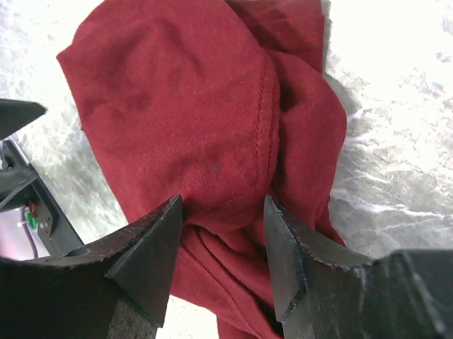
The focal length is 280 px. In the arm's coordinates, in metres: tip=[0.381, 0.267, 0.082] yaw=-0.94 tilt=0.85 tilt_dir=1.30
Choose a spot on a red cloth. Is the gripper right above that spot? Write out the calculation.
Red cloth: at (205, 100)
Going straight down, the gripper lands at: (222, 202)
Gap right in the picture ≈ -0.017 m
Gap up in the picture ≈ 0.053 m
Picture right, in the arm's axes = (cos(yaw), sin(yaw)) = (cos(-0.94), sin(-0.94)) = (0.590, -0.808)
Picture up, in the arm's axes = (-sin(yaw), cos(yaw)) = (0.808, 0.590)
Move = gap right × picture right + gap up × picture up = -0.017 × (0.590, -0.808) + 0.053 × (0.808, 0.590) = (0.033, 0.045) m
Goal = tip + move = (0.381, 0.267) + (0.033, 0.045) = (0.414, 0.312) m
Length of the move = √(0.033² + 0.045²) = 0.056 m
Lined up (within 0.02 m)? 0.056 ≥ 0.02, so no
